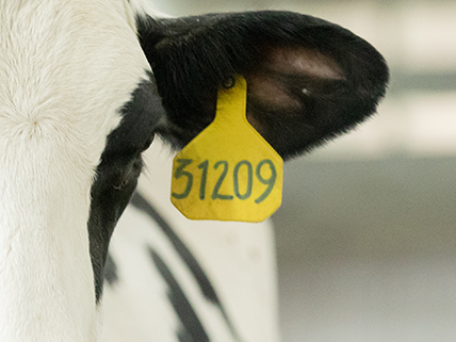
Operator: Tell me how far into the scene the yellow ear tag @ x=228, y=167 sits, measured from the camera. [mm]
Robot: ~676 mm
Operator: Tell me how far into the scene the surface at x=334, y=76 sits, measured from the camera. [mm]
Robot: ~687 mm
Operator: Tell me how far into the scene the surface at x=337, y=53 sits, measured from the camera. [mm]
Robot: ~670 mm
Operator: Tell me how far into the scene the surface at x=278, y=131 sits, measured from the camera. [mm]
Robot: ~721 mm
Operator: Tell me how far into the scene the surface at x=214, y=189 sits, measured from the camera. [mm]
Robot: ~675 mm
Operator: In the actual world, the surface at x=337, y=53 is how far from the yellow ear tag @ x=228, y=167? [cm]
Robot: ~10.8 cm
